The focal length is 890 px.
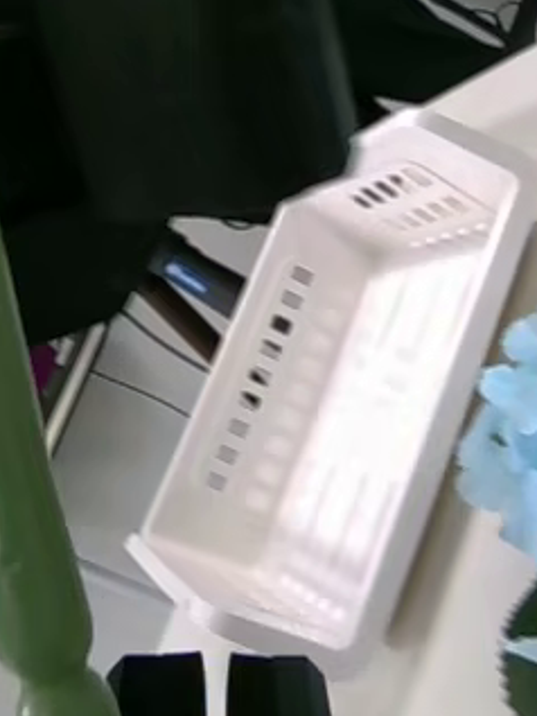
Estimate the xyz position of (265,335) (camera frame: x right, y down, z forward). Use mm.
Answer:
(-4, -22, 808)

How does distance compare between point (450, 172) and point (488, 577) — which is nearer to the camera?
point (488, 577)

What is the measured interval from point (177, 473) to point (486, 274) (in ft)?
1.094

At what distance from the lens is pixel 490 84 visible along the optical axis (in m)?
0.811

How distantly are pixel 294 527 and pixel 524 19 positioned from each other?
223.3 centimetres

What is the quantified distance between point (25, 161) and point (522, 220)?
52.1 centimetres

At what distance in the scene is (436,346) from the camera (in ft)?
2.217

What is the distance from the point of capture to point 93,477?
2294 millimetres

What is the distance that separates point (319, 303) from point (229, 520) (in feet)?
0.683

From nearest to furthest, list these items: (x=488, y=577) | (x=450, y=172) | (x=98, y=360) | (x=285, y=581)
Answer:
(x=488, y=577)
(x=450, y=172)
(x=285, y=581)
(x=98, y=360)

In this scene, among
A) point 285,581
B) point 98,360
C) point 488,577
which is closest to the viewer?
point 488,577

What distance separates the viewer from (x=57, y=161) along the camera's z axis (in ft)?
0.401

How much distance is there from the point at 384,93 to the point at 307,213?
0.784 m

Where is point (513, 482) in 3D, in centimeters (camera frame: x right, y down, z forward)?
(10.0, 5.0, 38.4)

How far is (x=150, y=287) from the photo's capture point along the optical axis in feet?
3.928

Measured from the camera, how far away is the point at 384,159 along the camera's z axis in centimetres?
66.7

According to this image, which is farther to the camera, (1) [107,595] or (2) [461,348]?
(1) [107,595]

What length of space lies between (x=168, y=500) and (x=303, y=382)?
0.158m

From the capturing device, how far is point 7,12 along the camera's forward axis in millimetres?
115

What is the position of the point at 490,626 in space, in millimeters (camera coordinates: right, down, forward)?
(119, 143, 512)

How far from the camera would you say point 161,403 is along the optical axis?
2.330 meters

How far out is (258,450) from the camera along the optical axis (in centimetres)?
80.2

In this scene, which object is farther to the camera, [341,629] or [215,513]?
[215,513]
